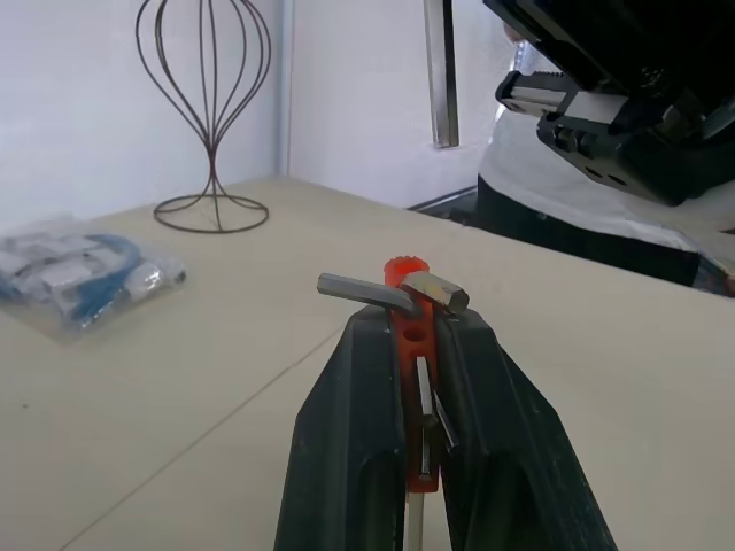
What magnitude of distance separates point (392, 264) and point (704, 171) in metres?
0.083

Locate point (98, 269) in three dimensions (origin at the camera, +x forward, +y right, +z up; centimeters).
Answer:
(43.0, -25.9, 0.9)

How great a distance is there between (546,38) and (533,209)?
29.44 inches

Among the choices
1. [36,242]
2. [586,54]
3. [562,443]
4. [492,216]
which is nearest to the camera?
[562,443]

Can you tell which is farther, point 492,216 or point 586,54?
point 492,216

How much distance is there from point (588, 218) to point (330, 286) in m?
0.775

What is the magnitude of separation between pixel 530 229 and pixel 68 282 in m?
0.707

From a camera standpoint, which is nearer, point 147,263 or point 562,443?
point 562,443

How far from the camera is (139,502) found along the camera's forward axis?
248mm

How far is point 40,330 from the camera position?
377 mm

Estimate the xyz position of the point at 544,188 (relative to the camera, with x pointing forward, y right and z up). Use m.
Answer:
(0.790, 0.306, 0.158)

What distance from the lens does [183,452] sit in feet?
0.921

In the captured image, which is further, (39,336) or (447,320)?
(39,336)

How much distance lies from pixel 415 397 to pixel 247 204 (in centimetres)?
68.1

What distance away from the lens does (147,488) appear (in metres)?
0.256

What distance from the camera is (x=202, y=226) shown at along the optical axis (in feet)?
2.032

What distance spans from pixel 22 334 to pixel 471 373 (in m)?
0.427

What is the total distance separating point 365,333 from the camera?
7.7 cm

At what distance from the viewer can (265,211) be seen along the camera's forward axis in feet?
2.278

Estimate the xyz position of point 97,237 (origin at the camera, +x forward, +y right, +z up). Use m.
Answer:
(0.485, -0.294, 0.045)

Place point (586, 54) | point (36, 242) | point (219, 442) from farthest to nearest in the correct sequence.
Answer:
1. point (36, 242)
2. point (219, 442)
3. point (586, 54)

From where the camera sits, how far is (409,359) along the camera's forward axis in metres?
0.079

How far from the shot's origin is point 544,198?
31.15 inches
